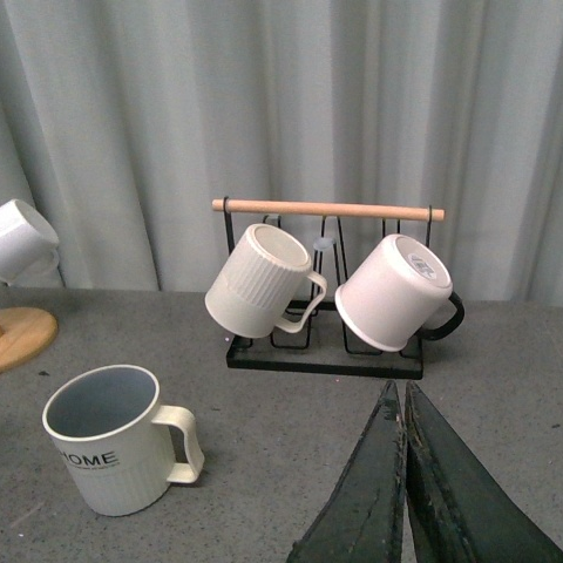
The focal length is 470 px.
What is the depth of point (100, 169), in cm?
58.8
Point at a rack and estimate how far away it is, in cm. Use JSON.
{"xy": [317, 351], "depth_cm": 56.6}
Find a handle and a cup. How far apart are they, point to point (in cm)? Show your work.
Handle: pixel (178, 416), depth ≈ 35.8 cm
Cup: pixel (106, 421), depth ≈ 39.7 cm
Difference across the image ≈ 7.9 cm
Depth difference = 39.7 - 35.8 = 3.9 cm
Distance = √(difference across the image² + depth difference²) = √(7.9² + 3.9²) = 8.8 cm
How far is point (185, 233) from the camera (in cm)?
66.0
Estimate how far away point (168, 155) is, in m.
0.605
